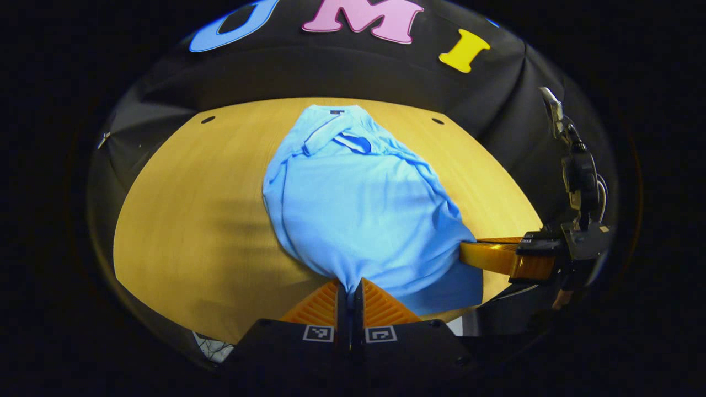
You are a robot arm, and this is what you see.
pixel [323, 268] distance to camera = 155 mm.
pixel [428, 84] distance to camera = 489 mm.
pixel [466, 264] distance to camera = 175 mm.
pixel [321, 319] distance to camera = 76 mm.
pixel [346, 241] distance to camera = 188 mm.
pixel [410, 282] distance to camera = 163 mm.
